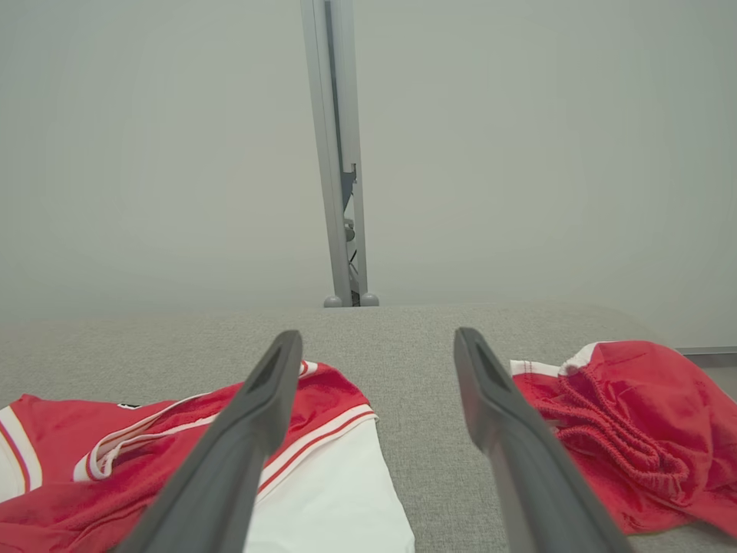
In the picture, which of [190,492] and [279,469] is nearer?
[190,492]

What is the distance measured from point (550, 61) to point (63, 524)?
0.781m

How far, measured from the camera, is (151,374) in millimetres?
367

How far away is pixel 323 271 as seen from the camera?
2.545 ft

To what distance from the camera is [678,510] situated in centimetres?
21.0

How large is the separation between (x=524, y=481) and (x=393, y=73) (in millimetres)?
675

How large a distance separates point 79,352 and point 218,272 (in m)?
0.368

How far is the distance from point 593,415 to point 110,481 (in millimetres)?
303

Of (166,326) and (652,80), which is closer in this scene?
(166,326)

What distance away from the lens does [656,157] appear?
0.669 meters

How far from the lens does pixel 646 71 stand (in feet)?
2.023

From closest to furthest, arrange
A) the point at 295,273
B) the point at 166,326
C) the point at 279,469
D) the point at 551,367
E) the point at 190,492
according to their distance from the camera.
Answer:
the point at 190,492, the point at 279,469, the point at 551,367, the point at 166,326, the point at 295,273

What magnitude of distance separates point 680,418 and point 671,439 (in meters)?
0.018

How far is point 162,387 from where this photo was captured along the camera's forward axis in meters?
0.346

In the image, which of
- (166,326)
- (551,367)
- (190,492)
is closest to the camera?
(190,492)

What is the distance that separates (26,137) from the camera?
670mm

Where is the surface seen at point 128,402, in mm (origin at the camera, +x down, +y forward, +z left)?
(112, 327, 212)

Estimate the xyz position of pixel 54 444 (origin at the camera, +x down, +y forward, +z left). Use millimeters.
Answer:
(120, 261, 227)

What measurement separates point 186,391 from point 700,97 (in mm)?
871

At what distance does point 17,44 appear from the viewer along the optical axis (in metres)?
0.614

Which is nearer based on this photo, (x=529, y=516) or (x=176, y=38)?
(x=529, y=516)

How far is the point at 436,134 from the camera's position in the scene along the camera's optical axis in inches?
26.34

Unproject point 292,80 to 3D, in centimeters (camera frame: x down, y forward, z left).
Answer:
(-31.6, 64.1, 12.4)
